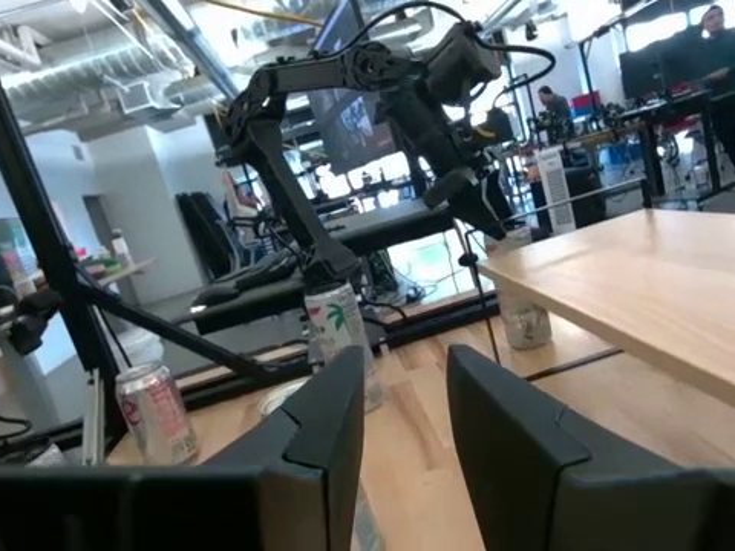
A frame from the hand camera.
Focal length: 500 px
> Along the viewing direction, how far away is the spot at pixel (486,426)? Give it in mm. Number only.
81
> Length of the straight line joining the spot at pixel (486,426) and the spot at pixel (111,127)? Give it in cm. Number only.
550.1
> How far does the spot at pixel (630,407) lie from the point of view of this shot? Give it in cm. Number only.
45.0
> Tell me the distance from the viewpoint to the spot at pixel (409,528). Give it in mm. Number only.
383
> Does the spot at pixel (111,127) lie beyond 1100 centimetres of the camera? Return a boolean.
False
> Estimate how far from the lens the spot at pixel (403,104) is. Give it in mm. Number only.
582
